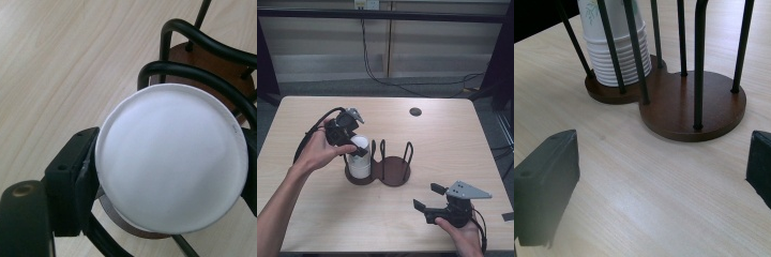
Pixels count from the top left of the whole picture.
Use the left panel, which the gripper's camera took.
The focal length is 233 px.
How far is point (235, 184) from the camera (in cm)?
7.7
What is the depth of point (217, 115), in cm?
8.2
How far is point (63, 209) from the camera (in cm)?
6.9
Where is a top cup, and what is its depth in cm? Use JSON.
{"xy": [171, 161], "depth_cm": 7.9}
